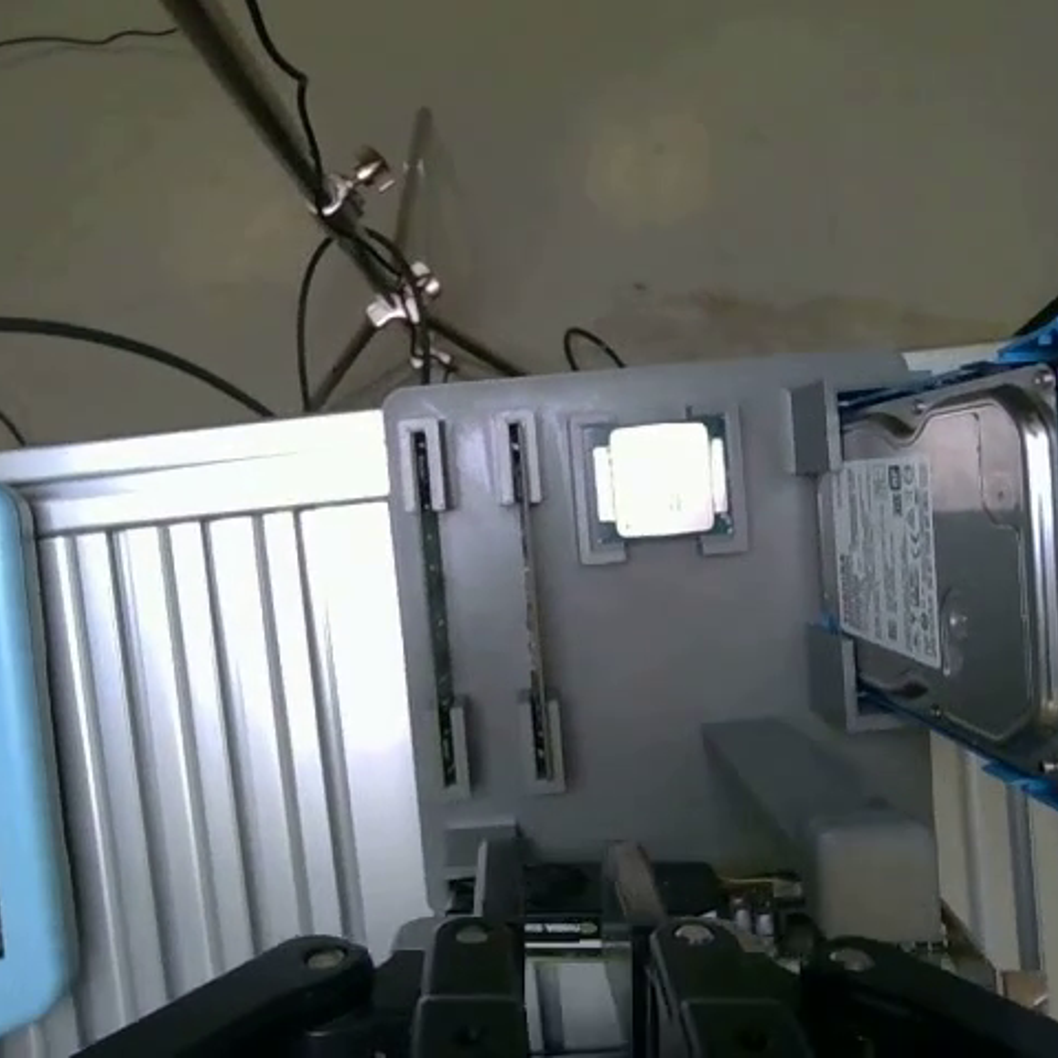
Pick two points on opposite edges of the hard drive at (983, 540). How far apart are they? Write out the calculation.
Physical size ≈ 10.1 cm
Opposite edges: (973, 377), (997, 759)
Size in the image = √((997 − 973)² + (759 − 377)²) = 383 px
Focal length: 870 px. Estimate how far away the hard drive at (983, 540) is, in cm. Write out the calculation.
Depth = focal length × physical size ÷ size in the image = 870 × 10.1 ÷ 383 = 22.9 cm
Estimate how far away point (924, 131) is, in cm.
117.6
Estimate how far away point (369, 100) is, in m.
1.194
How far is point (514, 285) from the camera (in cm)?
119.4
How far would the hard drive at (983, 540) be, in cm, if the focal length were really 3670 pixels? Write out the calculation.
Depth = focal length × physical size ÷ size in the image = 3670 × 10.1 ÷ 383 = 96.8 cm
